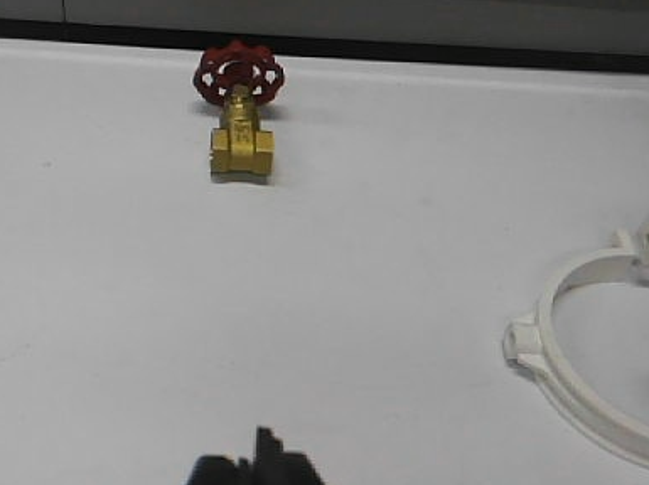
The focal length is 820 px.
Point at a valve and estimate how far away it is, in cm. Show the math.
Location: (238, 78)
Edge pixels: (235, 170), (240, 40)
Apparent size = √((240 - 235)² + (170 - 40)²) = 130 px
Physical size ≈ 7.5 cm
Distance from the camera = focal length · physical size / apparent size = 820 · 7.5 / 130 = 47.3 cm
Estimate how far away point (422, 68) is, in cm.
55.1
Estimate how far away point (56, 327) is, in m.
0.389
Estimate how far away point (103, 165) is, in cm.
46.2
